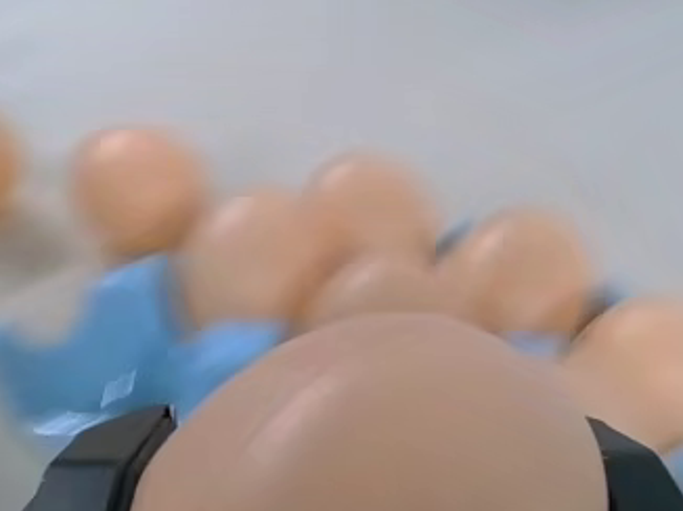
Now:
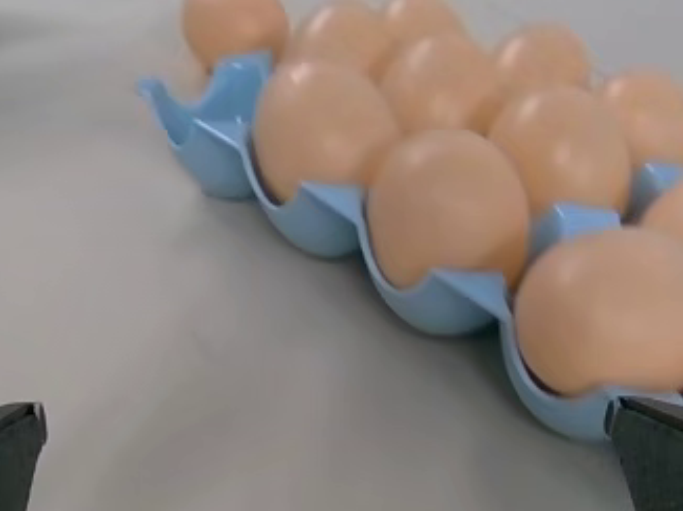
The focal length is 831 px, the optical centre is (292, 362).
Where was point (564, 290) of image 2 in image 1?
out of view
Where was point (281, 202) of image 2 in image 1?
out of view
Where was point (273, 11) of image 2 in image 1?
[184, 174]
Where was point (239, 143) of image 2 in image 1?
hidden
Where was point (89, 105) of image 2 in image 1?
out of view
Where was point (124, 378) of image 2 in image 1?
out of view
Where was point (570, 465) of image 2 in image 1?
out of view
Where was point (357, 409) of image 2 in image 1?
out of view
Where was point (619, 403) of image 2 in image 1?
on the gripper
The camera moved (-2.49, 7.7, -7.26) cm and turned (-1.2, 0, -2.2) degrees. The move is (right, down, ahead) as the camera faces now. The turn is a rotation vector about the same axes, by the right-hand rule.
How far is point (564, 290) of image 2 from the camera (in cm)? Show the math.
In image 1: out of view, so can't triangulate
Depth ≈ 18.1 cm
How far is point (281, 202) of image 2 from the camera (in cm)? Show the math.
In image 1: out of view, so can't triangulate
Depth ≈ 23.9 cm
